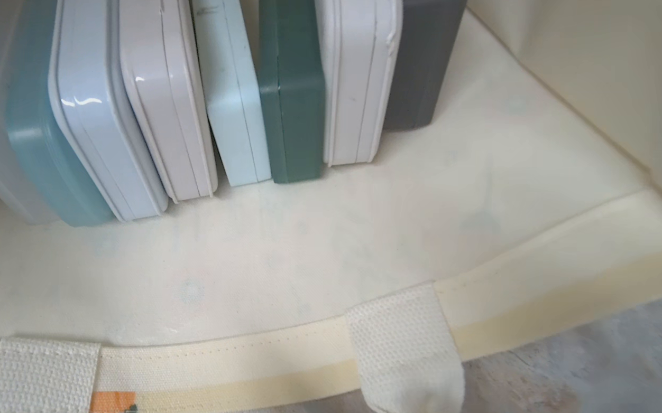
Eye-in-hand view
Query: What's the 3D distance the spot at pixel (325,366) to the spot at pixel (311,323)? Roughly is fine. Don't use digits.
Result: Two centimetres.
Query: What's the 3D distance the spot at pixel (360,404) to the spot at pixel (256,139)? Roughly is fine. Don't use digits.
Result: Twelve centimetres.
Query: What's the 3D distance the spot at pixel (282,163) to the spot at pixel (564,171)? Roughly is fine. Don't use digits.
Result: Thirteen centimetres.
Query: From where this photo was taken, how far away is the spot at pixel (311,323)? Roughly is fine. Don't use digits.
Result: Sixteen centimetres.
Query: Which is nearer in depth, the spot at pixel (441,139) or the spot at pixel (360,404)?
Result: The spot at pixel (360,404).
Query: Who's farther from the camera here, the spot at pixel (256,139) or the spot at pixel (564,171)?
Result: The spot at pixel (564,171).
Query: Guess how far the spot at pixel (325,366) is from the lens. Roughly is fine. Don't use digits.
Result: Sixteen centimetres.
